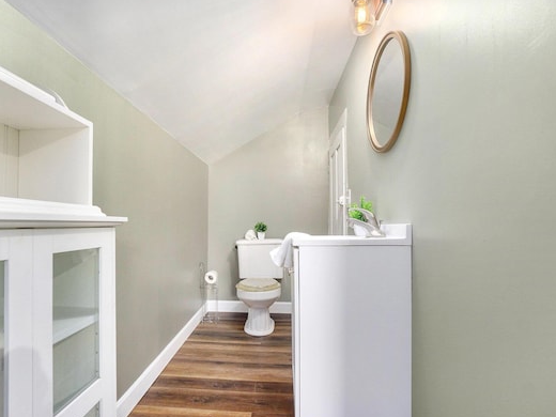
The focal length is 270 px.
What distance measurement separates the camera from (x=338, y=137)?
240 cm

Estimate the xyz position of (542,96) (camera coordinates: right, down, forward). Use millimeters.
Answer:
(524, -223, 604)

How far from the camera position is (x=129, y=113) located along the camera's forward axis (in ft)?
4.61

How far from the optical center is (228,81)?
1700mm

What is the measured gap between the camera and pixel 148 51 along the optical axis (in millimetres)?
1142

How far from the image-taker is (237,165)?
9.76 ft

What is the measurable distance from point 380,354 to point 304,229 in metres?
1.92

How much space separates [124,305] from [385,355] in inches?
48.4

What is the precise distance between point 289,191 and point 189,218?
113 centimetres

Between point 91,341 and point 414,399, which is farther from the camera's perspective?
point 414,399

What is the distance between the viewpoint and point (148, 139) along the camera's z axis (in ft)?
5.23

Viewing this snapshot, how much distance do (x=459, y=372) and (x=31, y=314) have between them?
3.77ft

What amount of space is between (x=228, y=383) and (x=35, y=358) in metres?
1.34

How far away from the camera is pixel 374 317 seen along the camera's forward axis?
3.62 ft

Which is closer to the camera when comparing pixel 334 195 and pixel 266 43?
pixel 266 43

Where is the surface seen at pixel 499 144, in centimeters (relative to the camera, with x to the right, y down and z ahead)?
(52, -15, 71)

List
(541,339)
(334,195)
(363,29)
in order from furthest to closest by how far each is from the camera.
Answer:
(334,195) > (363,29) > (541,339)

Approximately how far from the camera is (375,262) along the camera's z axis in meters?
1.12

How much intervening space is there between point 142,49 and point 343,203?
1.64 metres

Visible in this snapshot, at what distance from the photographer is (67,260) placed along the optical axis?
70 centimetres

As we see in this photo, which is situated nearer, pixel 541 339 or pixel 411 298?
pixel 541 339

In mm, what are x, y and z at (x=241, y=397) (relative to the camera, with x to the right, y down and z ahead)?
(-221, 1088, 1521)

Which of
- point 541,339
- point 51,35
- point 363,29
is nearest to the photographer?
point 541,339
